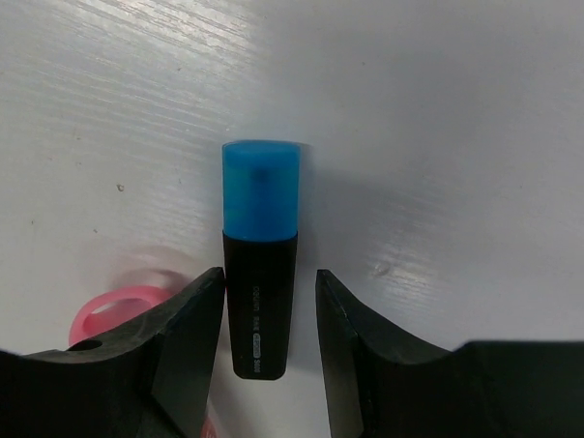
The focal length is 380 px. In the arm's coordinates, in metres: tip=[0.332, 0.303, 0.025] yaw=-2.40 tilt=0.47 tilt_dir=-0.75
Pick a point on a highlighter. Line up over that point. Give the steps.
Highlighter: at (260, 168)
Where the gripper would land: (268, 278)
Error right in the picture ≈ -0.001 m
Error up in the picture ≈ 0.045 m
Picture right, in the arm's axes = (cos(yaw), sin(yaw)) = (cos(-2.40), sin(-2.40)) = (-0.737, -0.675)
Picture up, in the arm's axes = (-sin(yaw), cos(yaw)) = (0.675, -0.737)
Move = error right · picture right + error up · picture up = -0.001 · (-0.737, -0.675) + 0.045 · (0.675, -0.737) = (0.031, -0.032) m
Goal = tip + move = (0.332, 0.303) + (0.031, -0.032) = (0.363, 0.271) m
Distance to move = √(0.031² + (-0.032)²) = 0.045 m
Lined up to begin with (within 0.02 m)? 0.045 ≥ 0.02, so no
